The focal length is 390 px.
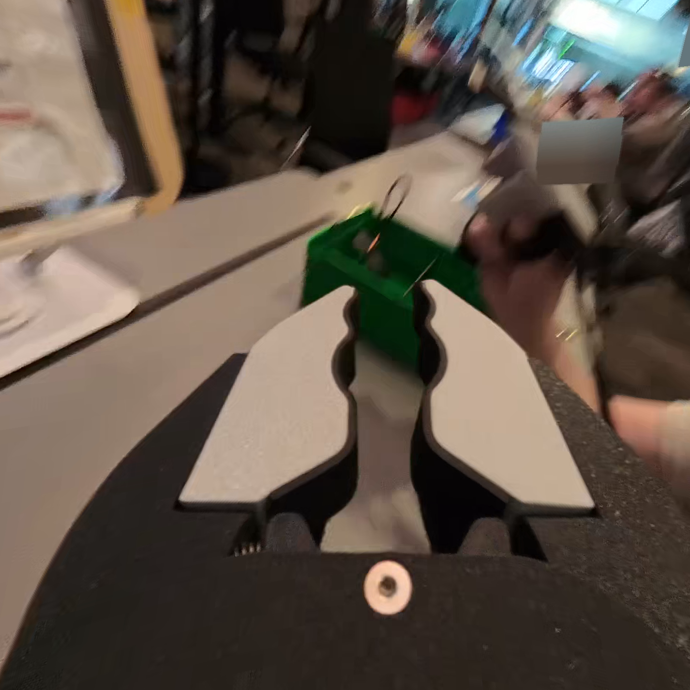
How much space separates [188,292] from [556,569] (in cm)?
53.6

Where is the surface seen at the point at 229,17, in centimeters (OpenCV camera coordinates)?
(-67.6, -197.7, 229.1)

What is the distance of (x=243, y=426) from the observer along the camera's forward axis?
0.080 metres

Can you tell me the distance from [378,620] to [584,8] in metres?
6.389

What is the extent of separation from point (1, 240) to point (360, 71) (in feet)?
4.814

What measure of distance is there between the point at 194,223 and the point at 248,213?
0.342 ft

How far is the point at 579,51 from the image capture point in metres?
4.152

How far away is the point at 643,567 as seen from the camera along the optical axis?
0.053 metres

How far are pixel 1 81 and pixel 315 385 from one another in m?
0.367

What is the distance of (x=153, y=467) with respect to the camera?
0.074m

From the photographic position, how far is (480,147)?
179.8 centimetres

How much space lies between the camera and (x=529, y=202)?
207mm

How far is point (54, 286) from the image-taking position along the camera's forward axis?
0.475m

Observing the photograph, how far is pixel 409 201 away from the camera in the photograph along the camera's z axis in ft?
3.481

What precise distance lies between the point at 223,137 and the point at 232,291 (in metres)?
2.456

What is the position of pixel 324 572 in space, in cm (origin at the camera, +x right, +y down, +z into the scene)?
(-0.2, 2.9, 5.4)

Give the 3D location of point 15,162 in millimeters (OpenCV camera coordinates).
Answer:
(-240, -137, 312)

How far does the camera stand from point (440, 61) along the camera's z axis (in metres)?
4.075
